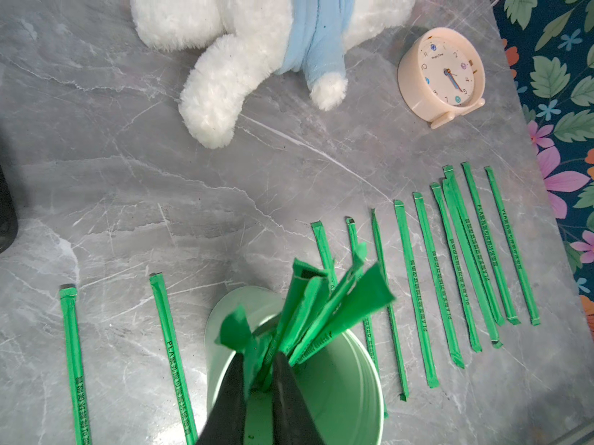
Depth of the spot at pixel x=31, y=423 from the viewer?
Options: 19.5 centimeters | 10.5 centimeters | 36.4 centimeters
19.5 centimeters
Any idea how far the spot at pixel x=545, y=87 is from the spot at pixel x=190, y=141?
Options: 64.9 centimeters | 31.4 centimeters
64.9 centimeters
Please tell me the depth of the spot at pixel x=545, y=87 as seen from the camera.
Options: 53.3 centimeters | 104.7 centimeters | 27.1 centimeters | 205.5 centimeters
53.3 centimeters
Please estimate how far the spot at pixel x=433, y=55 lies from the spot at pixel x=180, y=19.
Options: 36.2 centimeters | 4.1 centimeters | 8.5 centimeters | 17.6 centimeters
36.2 centimeters
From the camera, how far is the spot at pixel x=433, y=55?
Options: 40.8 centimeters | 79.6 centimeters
40.8 centimeters
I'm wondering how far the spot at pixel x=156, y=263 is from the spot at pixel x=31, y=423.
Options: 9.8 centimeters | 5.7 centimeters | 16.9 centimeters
16.9 centimeters
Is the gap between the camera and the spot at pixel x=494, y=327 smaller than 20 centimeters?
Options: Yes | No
No
